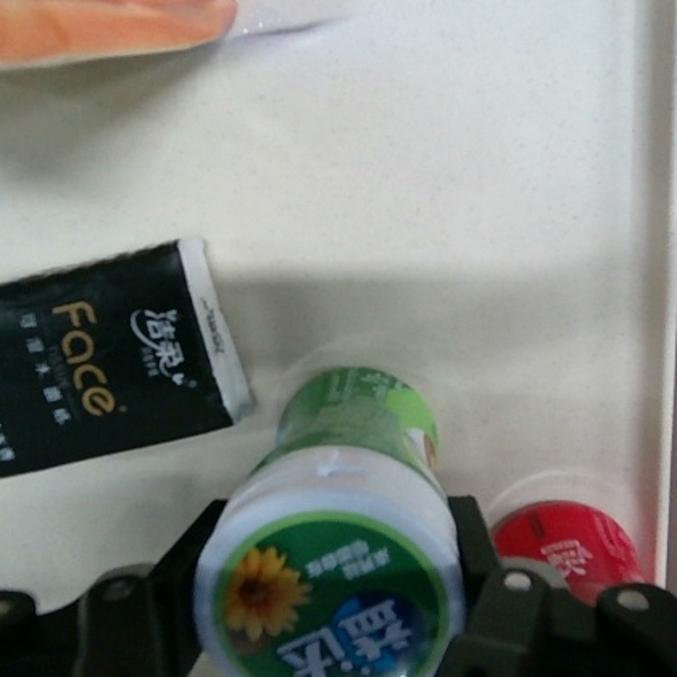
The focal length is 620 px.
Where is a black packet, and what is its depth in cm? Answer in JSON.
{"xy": [87, 353], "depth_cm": 16.5}
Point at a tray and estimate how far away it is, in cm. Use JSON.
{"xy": [542, 161], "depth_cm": 18.3}
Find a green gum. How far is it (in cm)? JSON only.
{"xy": [339, 540], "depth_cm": 11.5}
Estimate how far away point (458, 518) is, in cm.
13.1
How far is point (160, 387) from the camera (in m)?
0.169
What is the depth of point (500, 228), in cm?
18.7
